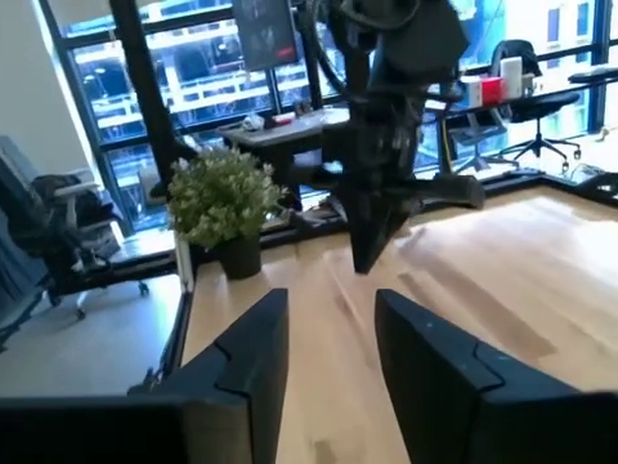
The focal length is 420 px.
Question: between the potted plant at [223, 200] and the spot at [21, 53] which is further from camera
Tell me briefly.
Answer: The spot at [21, 53] sits farther back.

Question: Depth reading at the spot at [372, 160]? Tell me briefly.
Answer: Maybe 35.1 cm.

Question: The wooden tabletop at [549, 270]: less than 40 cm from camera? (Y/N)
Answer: N

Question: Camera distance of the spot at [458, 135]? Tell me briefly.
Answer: About 348.5 cm from the camera.

